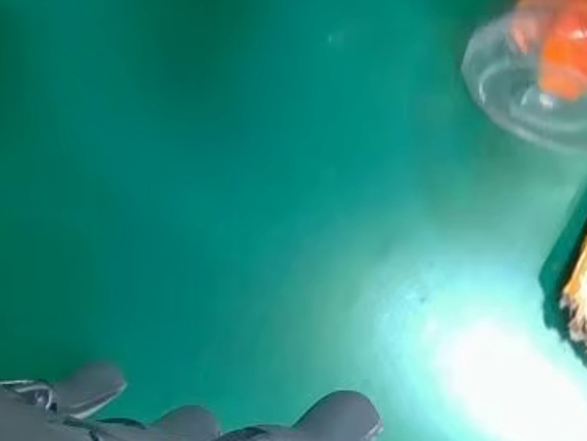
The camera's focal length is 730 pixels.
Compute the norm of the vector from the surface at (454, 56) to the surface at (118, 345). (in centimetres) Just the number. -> 17.0
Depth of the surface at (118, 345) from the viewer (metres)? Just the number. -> 0.200
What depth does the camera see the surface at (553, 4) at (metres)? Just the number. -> 0.253
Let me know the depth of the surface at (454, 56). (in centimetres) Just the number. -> 28.7
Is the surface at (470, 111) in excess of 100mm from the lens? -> Yes.
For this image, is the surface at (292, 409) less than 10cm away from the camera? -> No.
